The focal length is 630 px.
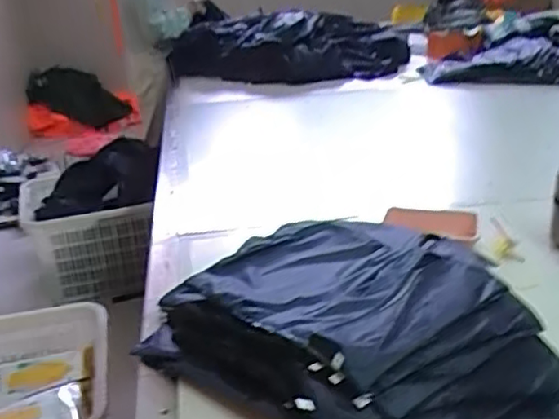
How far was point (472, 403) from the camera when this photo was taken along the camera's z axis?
633mm

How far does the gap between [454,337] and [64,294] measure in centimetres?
209.6

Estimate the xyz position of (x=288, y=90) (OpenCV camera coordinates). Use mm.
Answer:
(37, -494, 2588)

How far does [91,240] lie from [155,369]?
1574mm

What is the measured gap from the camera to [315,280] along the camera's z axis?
0.830m

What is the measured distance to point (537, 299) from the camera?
0.884m

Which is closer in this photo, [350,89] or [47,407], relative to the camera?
[47,407]

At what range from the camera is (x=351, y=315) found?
2.362 feet

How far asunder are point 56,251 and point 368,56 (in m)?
1.585

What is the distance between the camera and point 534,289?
35.82 inches

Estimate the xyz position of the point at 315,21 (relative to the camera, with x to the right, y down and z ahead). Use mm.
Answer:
(165, -862, 2868)

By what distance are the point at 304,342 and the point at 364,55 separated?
7.697 ft

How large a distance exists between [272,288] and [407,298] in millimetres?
179

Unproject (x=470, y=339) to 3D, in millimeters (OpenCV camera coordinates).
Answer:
(210, 143, 682)

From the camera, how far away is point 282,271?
0.860 meters

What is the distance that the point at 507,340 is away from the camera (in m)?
0.696

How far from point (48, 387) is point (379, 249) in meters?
1.084

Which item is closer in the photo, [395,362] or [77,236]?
[395,362]

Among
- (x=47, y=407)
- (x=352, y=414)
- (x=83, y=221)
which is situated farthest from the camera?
(x=83, y=221)

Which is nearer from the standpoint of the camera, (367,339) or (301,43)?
(367,339)

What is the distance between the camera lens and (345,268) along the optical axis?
2.793 ft

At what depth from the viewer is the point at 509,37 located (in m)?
2.695

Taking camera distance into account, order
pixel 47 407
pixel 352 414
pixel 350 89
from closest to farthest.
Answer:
pixel 352 414 → pixel 47 407 → pixel 350 89
